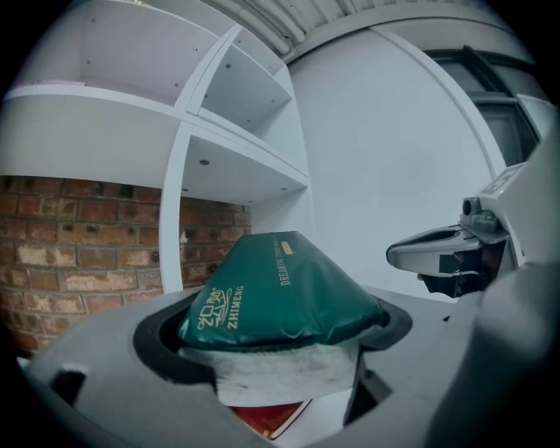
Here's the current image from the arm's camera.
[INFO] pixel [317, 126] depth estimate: 67.4 cm.
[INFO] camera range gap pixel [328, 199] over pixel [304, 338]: 59.2 cm.
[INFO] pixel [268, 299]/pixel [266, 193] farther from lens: Pixel [266, 193].
